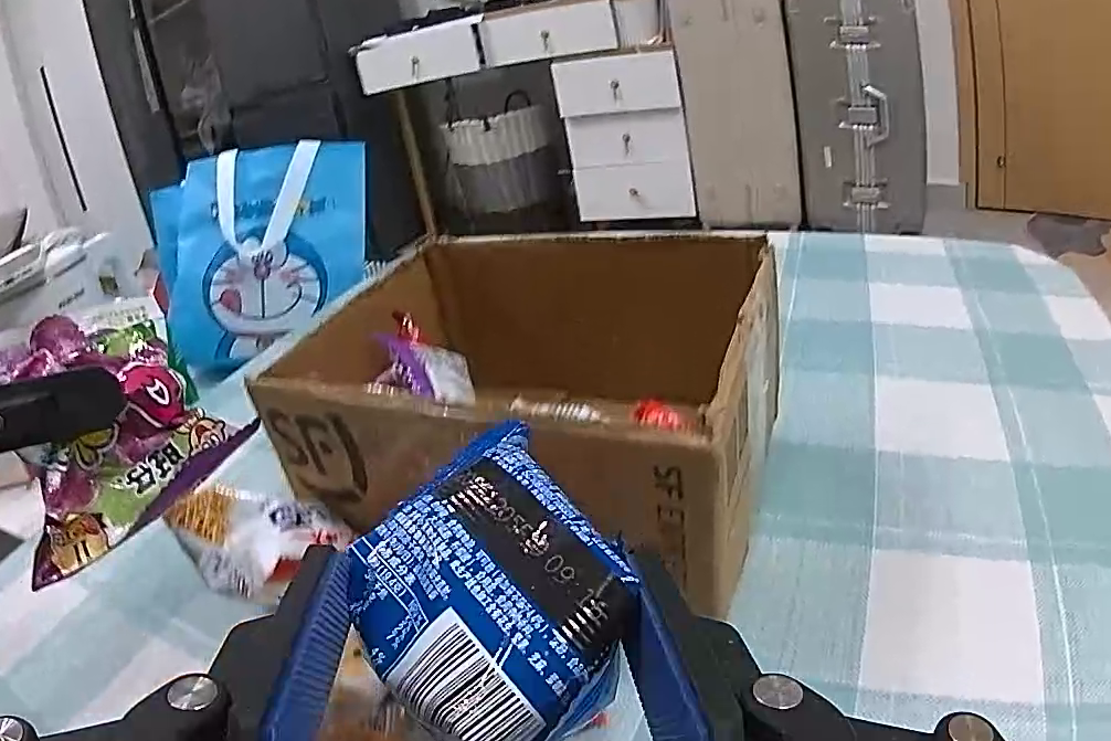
- Find the depth of the blue packet. (in centimeters) Number only.
= 11
- Planning a pinch grasp on the blue packet: how wide is it? (in centimeters) Number only.
= 5
